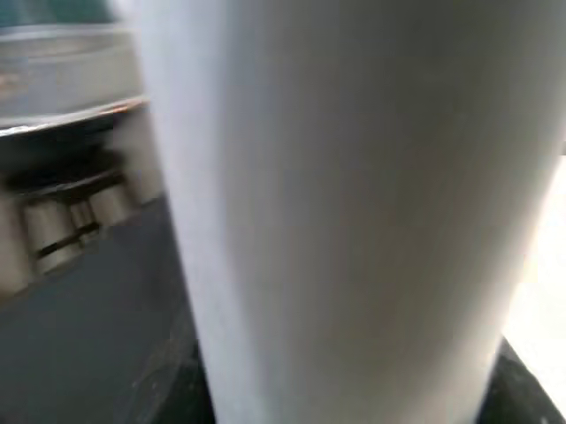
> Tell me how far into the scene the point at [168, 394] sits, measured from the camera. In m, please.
0.061 m
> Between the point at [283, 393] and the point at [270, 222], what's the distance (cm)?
3.6 cm
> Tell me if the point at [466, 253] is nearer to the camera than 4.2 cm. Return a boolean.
False
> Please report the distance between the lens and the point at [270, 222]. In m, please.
0.048 m
